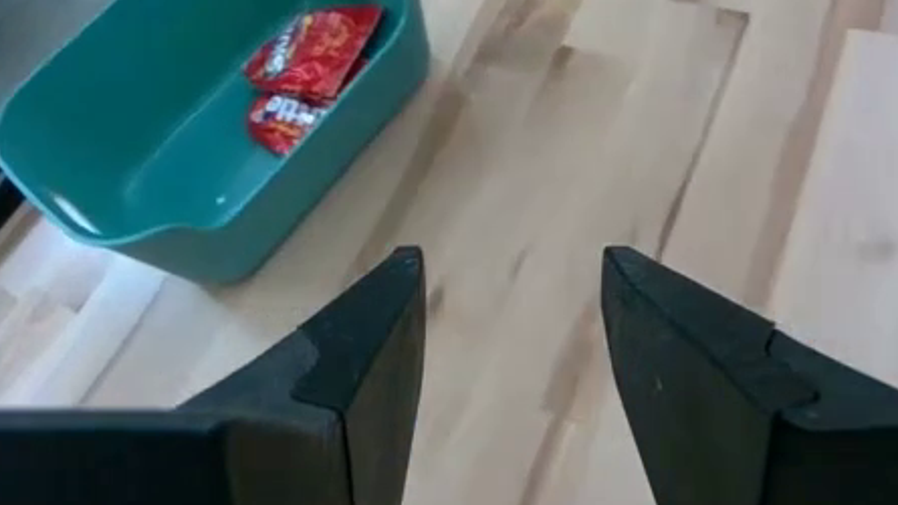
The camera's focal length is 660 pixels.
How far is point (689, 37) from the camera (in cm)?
33.4
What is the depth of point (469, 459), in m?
0.25
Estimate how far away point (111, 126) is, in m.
0.36
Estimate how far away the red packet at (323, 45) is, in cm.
39.2
